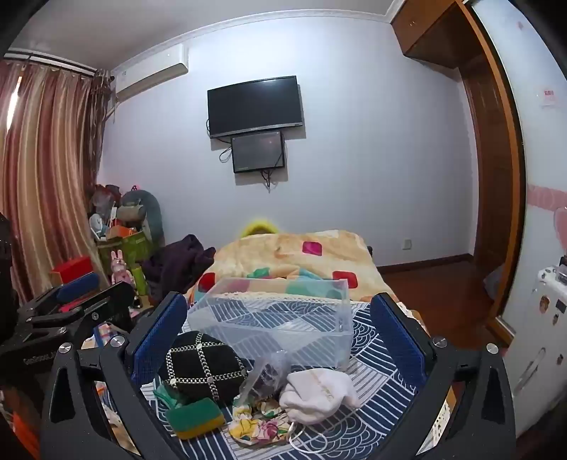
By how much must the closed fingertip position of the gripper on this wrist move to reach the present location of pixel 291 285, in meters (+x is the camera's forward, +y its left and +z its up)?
(0.397, -0.035, -0.086)

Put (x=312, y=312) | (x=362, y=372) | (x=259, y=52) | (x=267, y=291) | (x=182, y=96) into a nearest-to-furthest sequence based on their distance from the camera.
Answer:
(x=362, y=372) → (x=312, y=312) → (x=267, y=291) → (x=259, y=52) → (x=182, y=96)

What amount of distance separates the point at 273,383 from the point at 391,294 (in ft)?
1.654

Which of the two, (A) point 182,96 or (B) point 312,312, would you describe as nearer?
(B) point 312,312

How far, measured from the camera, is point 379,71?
1.327m

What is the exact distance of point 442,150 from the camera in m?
1.441

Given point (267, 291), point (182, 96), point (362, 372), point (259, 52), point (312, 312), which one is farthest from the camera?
point (182, 96)

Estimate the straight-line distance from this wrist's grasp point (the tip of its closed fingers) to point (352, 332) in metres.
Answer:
0.174

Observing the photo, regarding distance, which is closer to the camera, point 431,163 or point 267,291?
point 267,291

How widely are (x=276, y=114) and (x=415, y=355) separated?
168.9 cm

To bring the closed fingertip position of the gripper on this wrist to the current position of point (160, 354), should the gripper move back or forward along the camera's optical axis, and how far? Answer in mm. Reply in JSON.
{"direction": "back", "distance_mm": 48}

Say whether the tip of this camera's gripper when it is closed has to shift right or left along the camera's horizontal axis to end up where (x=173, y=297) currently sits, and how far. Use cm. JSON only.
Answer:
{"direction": "left", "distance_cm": 5.5}

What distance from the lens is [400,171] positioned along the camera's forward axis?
154.4 cm

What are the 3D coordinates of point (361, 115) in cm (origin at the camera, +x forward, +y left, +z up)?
(145.9, -67.3, 95.6)

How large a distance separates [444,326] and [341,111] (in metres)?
1.701

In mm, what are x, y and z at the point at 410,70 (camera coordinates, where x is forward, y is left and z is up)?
(1276, -1214, 1498)

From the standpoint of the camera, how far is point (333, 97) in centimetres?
144.1

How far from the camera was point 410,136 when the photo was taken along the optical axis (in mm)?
1455

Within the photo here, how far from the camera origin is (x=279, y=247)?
0.945 meters

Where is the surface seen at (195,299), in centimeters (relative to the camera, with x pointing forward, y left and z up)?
(75.1, 30.3, -24.0)

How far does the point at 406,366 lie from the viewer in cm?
7.1

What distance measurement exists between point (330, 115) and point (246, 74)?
0.777 m

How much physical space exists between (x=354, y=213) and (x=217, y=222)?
1.117 meters

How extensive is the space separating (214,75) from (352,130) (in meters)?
1.254

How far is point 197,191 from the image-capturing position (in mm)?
1721

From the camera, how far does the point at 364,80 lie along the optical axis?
1.371m

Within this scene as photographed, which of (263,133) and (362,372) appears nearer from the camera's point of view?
(362,372)
